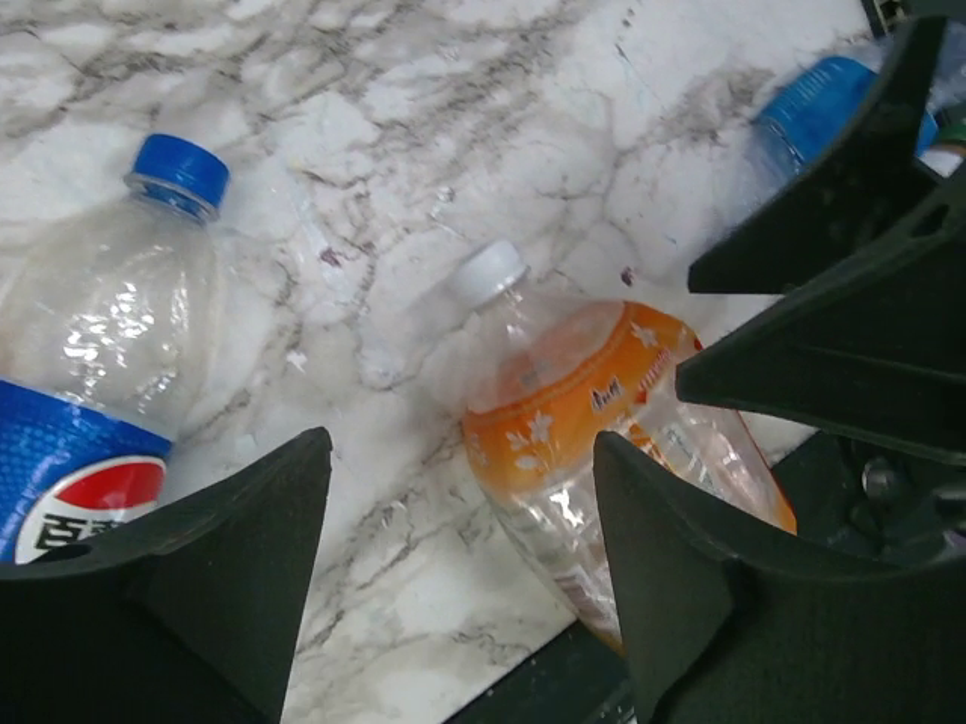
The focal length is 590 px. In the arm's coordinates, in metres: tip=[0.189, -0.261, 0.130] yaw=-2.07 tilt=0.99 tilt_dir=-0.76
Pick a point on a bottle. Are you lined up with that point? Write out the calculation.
Bottle: at (109, 315)
Going straight down, the gripper lands at: (372, 429)
Offset right in the picture ≈ -0.100 m
Offset up in the picture ≈ 0.044 m
Picture right, in the arm's axes = (cos(yaw), sin(yaw)) = (cos(-2.07), sin(-2.07)) = (-0.479, -0.878)
Picture up, in the arm's axes = (-sin(yaw), cos(yaw)) = (0.878, -0.479)
Move = offset right · picture right + offset up · picture up = -0.100 · (-0.479, -0.878) + 0.044 · (0.878, -0.479) = (0.087, 0.067) m
Goal = tip + move = (0.189, -0.261) + (0.087, 0.067) = (0.276, -0.194) m
Length of the move = √(0.087² + 0.067²) = 0.110 m
Lined up (within 0.02 m)? 0.110 ≥ 0.02, so no
